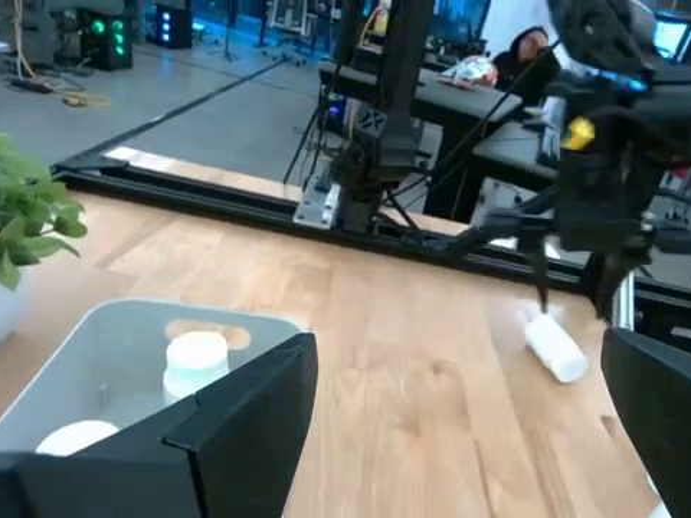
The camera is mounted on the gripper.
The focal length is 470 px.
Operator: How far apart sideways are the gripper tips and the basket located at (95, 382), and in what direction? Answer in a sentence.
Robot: The lateral offset of the basket located at (95, 382) from the gripper fingertips is 8.7 inches to the left.
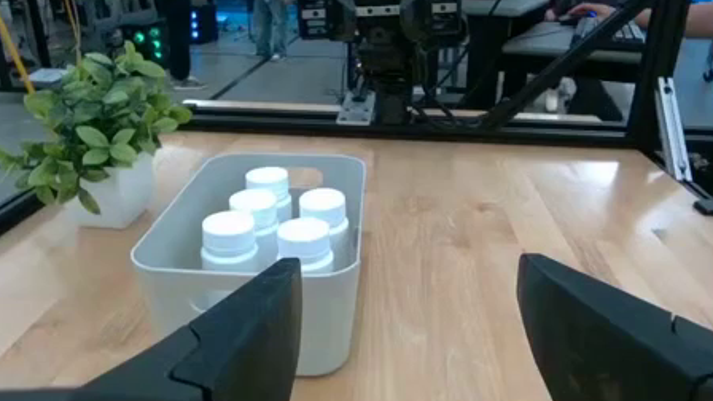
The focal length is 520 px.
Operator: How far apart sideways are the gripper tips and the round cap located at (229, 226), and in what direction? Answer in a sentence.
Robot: The lateral offset of the round cap located at (229, 226) from the gripper fingertips is 3.9 inches to the left.
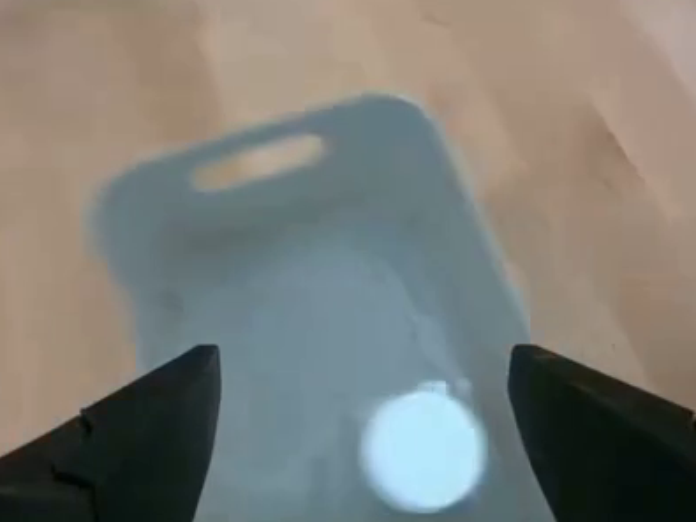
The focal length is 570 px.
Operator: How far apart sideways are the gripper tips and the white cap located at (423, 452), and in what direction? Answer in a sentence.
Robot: The lateral offset of the white cap located at (423, 452) from the gripper fingertips is 1.4 inches to the right.
